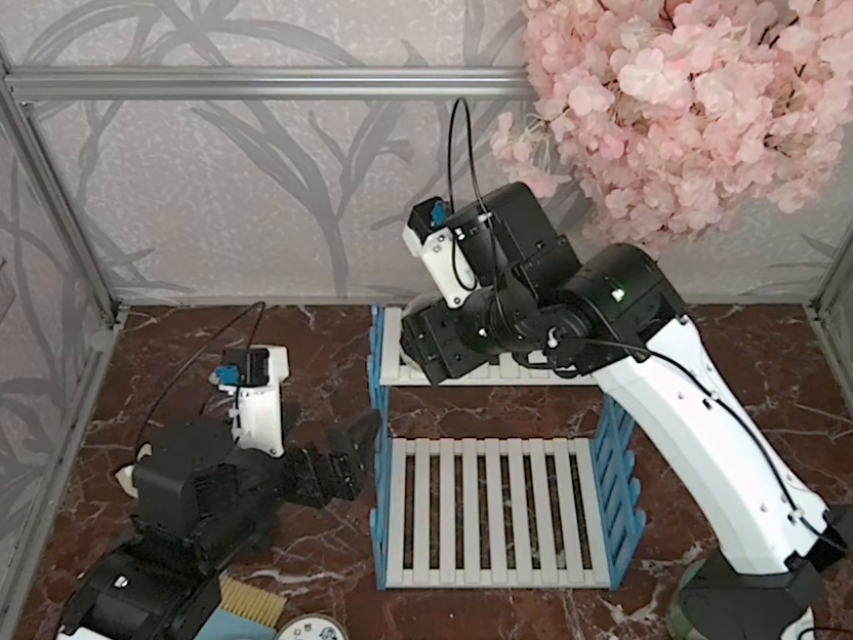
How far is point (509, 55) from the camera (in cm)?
95.9
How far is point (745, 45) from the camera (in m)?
0.66
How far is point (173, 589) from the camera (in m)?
0.52
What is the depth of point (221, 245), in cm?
118.9
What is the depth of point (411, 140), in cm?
104.6
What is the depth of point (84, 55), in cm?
95.1
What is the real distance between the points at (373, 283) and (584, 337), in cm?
78.5
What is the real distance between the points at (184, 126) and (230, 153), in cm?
6.9
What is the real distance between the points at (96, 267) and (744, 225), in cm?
101.8
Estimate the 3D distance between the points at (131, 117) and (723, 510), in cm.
89.8
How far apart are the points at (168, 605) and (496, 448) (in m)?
0.59
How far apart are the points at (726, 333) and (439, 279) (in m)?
0.71
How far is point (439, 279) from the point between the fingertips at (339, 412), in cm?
16.9
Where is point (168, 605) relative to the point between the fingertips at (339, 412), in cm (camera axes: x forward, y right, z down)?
-21.1, -8.9, 11.8
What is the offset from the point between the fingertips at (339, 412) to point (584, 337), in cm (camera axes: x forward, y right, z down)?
-22.7, 18.9, -6.3
